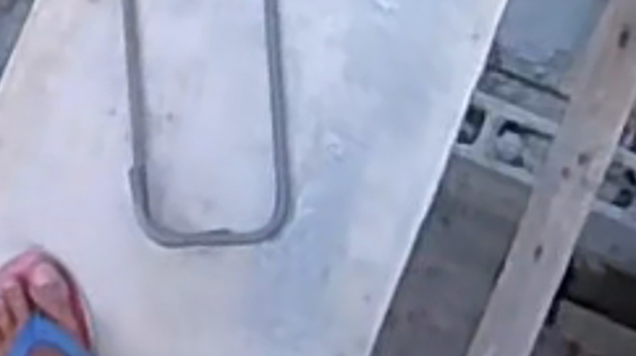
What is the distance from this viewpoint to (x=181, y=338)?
1.306 metres

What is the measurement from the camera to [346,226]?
1302mm

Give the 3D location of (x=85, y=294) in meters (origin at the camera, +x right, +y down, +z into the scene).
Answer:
(-0.207, 0.104, 1.303)

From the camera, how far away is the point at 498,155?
2.116 meters

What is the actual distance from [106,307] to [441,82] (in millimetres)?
360

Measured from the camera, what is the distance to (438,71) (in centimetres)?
131.3

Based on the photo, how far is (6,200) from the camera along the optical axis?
132.1 centimetres

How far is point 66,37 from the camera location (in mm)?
1332

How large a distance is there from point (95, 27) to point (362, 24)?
243 millimetres

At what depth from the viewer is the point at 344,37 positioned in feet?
4.330

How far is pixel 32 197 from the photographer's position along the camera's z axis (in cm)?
131.8

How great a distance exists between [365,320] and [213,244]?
0.491 ft

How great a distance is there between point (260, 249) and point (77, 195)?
172 millimetres

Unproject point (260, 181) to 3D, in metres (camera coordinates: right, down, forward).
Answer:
(-0.051, 0.003, 1.303)

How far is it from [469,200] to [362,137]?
5.363 feet

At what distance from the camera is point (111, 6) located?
1339 mm

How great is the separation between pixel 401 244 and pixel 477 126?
33.57 inches

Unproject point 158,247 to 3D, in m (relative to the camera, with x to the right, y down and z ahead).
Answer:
(-0.142, 0.062, 1.303)
